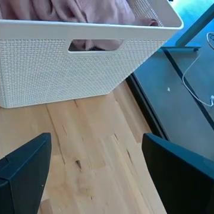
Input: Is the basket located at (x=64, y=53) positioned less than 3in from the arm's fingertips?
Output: no
